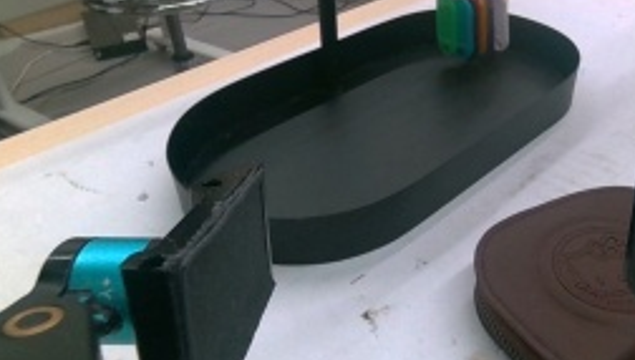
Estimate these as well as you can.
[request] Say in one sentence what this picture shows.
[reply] A black oval tray with some colourful items at its far end sits on a white table, with a gripper at the lower left and a dark brown case at the right.
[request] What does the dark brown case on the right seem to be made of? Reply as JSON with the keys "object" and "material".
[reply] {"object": "dark brown case", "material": "leather or a leather-like material"}
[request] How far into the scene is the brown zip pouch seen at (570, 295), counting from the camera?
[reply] 7.9 inches
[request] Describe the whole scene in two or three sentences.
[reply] A white tabletop with a few dark marks holds a shallow black tray with rounded ends, and some green, blue, orange and pale items stand at its far end. A black and turquoise gripper part reaches in from the lower left, and a rounded dark brown case with an embossed design lies at the right. Beyond the table's wooden edge, cables and a metal stand can be seen on a grey floor.
